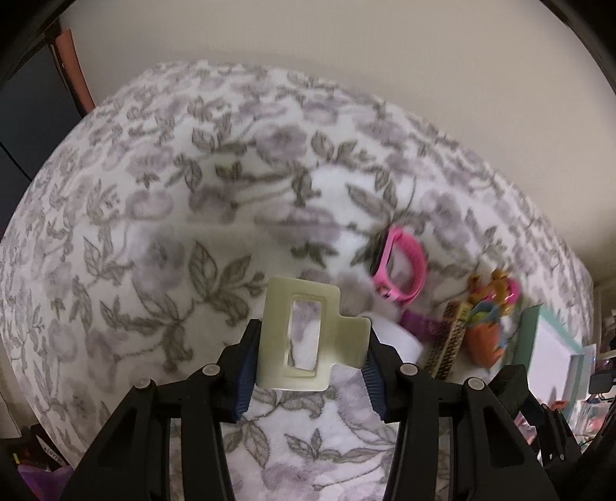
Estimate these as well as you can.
Operator: Is the cream clip seen at (x=304, y=335) more in the foreground than the spot at pixel (x=433, y=247)? Answer yes or no.
Robot: yes
Operator: Is the spot at pixel (x=482, y=131) more in the foreground than the spot at pixel (x=269, y=321)? Answer yes or no.
Robot: no
Operator: Is the spot at pixel (x=357, y=134) more in the foreground than the spot at pixel (x=301, y=364)? Answer yes or no.
Robot: no
Operator: What distance is the spot at pixel (x=222, y=121) from the camera at in mm?
Robot: 257 mm
Operator: Work out how far the spot at pixel (x=422, y=155) is from the camera's viewpoint. Give it in mm.
Robot: 265 mm
